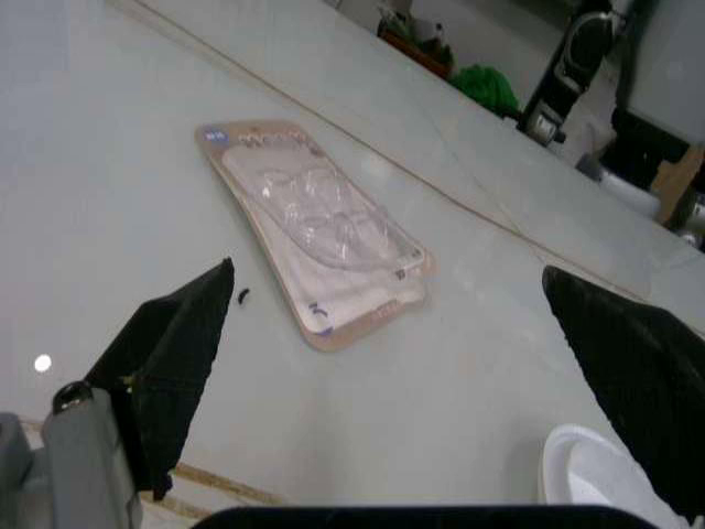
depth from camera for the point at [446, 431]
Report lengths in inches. 7.7 in
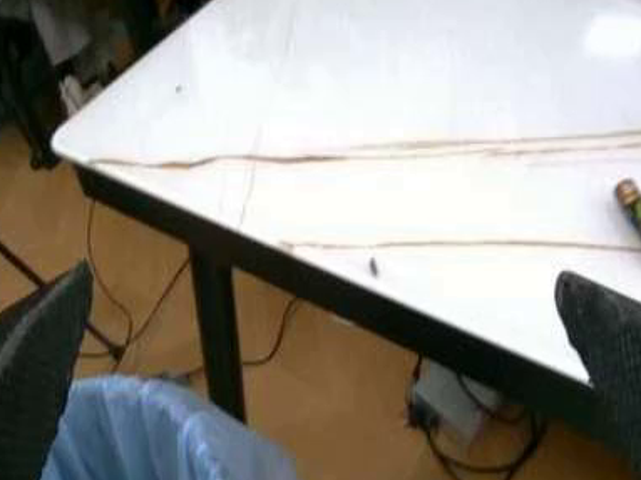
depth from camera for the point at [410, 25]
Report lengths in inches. 18.9 in
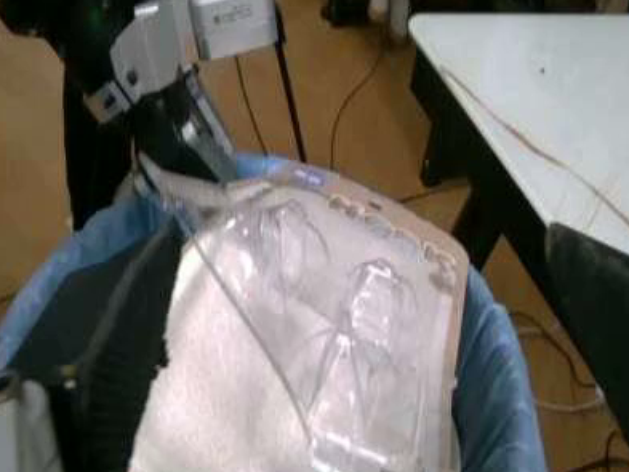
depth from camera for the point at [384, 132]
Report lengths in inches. 70.8 in
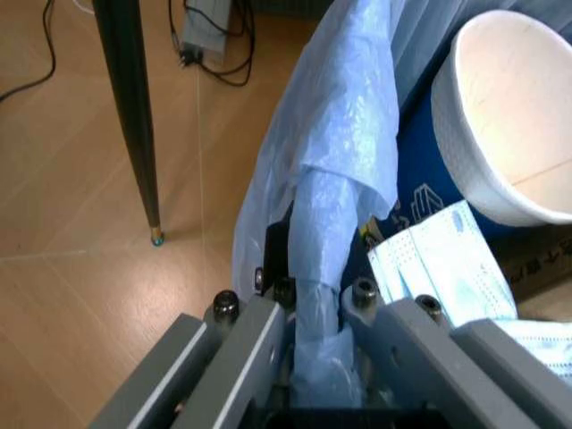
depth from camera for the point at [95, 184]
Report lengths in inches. 29.5 in
